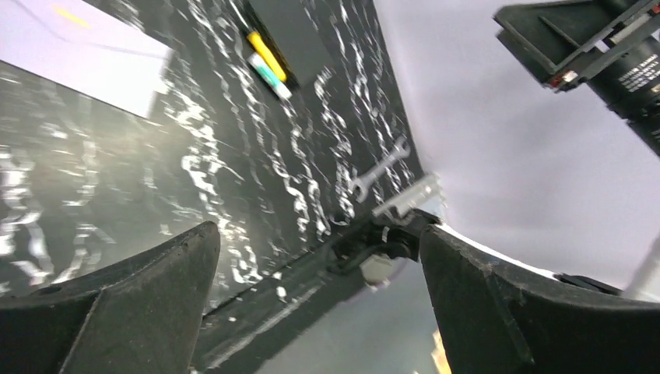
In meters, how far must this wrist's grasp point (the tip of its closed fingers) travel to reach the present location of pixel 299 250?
0.448

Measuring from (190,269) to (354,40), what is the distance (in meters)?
0.703

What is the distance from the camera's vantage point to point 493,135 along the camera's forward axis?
72.8 cm

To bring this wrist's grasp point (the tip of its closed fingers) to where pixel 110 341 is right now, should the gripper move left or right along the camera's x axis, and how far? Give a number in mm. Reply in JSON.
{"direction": "left", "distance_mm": 45}

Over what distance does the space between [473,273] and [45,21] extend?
513 mm

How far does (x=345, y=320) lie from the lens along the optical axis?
2.105 ft

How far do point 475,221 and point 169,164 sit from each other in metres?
0.711

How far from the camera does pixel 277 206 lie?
565mm

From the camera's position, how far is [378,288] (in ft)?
2.319

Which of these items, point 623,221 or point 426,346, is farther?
point 426,346

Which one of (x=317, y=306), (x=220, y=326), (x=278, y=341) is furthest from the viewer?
(x=317, y=306)

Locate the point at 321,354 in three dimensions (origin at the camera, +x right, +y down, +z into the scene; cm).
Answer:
(-0.5, 29.3, 60.0)

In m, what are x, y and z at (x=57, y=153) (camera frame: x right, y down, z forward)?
(-0.307, -0.043, 0.383)

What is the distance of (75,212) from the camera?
39.0 centimetres

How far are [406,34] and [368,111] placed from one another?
8.56 inches

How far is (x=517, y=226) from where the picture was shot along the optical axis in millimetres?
767

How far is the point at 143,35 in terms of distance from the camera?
45.0 centimetres

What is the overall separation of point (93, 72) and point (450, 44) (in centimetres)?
65.6

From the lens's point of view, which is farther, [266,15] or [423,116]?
[423,116]

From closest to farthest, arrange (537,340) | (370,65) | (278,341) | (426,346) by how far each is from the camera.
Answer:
(537,340)
(278,341)
(370,65)
(426,346)

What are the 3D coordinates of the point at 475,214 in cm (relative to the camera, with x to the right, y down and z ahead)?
(37.5, 6.0, 83.1)

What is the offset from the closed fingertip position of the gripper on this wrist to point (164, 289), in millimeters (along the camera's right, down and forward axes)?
(-45, 11, -51)

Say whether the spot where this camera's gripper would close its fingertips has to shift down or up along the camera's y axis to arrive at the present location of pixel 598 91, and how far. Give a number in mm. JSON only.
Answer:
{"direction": "up", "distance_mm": 110}

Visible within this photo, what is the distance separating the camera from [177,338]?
108 mm

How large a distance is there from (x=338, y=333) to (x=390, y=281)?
169 mm

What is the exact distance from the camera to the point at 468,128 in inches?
29.88

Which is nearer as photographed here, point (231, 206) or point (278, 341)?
point (231, 206)
